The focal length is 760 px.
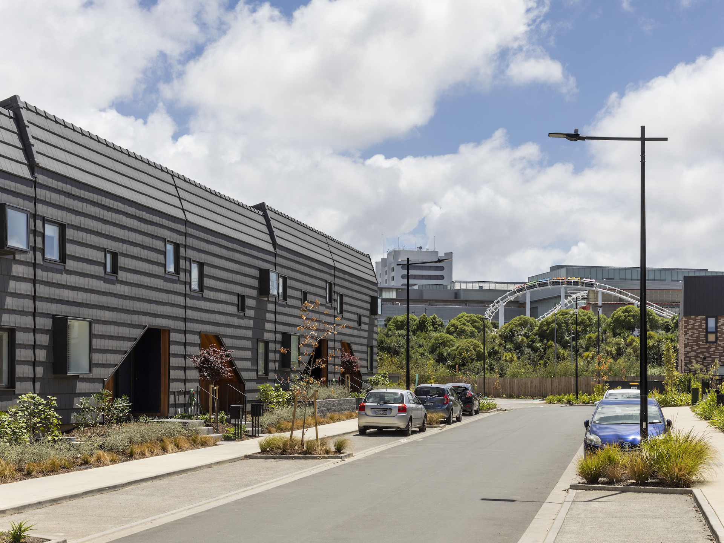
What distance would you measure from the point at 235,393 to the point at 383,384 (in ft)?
50.0

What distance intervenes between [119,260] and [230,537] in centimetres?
1362

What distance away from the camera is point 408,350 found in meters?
35.0

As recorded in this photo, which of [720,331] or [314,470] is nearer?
[314,470]

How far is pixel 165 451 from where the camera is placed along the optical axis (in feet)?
61.2

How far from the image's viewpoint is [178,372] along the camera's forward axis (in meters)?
24.0

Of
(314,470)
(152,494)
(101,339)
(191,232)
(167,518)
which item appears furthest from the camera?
(191,232)

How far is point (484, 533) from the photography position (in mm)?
9641

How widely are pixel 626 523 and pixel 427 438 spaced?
14.7 m

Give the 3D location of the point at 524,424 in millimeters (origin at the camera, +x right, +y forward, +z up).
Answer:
(6788, 31594, -6378)

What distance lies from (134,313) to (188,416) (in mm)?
3728

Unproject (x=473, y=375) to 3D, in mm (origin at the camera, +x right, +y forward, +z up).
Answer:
(11385, 76938, -10579)

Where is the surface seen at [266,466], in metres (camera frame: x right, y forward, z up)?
(-2.13, 16.81, -4.34)

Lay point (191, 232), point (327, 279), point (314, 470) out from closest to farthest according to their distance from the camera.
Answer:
point (314, 470) → point (191, 232) → point (327, 279)

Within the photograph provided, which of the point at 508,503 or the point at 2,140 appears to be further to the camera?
the point at 2,140

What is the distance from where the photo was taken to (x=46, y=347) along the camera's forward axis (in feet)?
59.9

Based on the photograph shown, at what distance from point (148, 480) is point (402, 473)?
16.5 feet

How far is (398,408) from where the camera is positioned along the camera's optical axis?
25.2m

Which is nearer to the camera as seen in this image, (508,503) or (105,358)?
(508,503)

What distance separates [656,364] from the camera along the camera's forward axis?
251 ft

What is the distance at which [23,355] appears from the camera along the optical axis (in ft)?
56.6

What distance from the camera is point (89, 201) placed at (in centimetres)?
2011

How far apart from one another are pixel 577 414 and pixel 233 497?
29.4m
